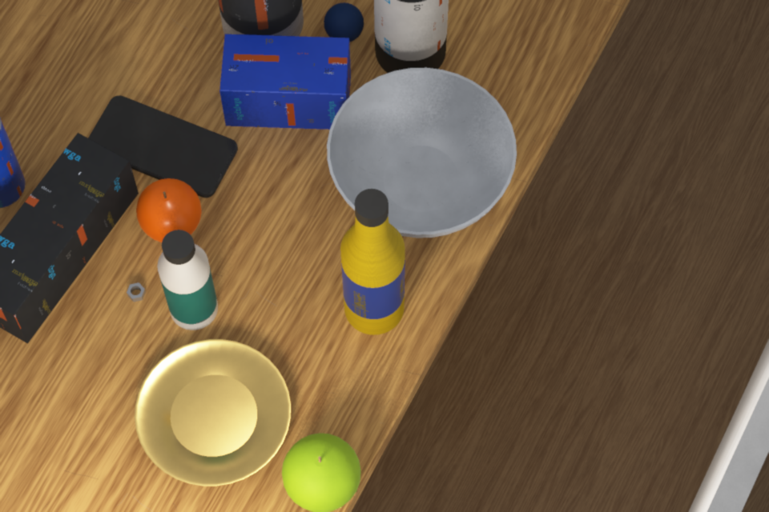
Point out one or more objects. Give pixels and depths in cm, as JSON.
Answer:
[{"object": "bowl", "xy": [424, 150], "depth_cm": 187.8}, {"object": "bottle", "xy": [187, 282], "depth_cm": 170.0}]

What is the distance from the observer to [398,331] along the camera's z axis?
1.796m

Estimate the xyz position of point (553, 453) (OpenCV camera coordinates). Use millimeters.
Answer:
(228, 267, 2441)

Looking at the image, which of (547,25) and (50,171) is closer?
(50,171)

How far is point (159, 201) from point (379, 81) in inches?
10.06

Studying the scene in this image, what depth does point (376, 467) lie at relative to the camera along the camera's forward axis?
95.83 inches

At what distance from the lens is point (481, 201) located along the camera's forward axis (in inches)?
72.03

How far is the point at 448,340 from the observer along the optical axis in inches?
98.90

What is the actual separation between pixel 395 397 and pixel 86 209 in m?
0.355

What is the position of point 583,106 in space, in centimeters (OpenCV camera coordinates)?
(29.4, -22.1, 266.9)

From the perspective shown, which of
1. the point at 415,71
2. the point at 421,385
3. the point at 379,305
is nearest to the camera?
the point at 379,305

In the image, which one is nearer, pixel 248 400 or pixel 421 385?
pixel 248 400

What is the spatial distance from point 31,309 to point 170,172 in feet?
0.698

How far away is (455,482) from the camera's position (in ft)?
7.956

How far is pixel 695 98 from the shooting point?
8.772 feet

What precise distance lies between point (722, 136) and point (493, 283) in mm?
415

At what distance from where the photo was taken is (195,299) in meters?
1.734

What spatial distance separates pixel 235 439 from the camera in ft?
5.725
